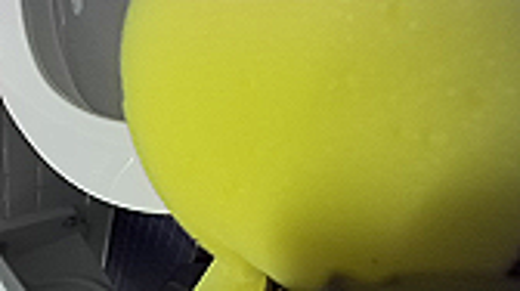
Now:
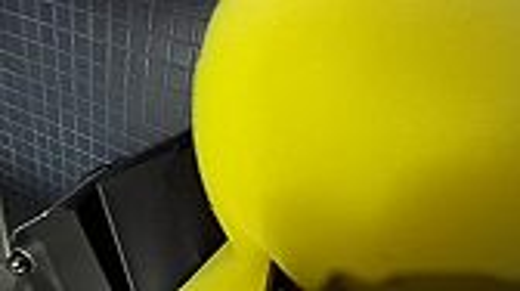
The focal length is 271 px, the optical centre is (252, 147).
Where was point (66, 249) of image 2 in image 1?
out of view
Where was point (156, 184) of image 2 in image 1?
out of view
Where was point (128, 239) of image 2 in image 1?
out of view
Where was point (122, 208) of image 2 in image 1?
out of view
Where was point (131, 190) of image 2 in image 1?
out of view
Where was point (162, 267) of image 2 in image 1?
out of view
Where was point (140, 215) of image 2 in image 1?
out of view
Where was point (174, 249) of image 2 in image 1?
out of view
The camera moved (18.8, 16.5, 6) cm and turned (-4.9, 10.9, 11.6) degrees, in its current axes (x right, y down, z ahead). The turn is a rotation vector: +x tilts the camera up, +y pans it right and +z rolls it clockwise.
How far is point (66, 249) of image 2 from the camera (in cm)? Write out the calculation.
Match in image 1: out of view, so can't triangulate
Depth by eye: about 43.7 cm
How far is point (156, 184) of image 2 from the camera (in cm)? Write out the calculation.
Match in image 1: out of view, so can't triangulate
Depth by eye: about 38.6 cm
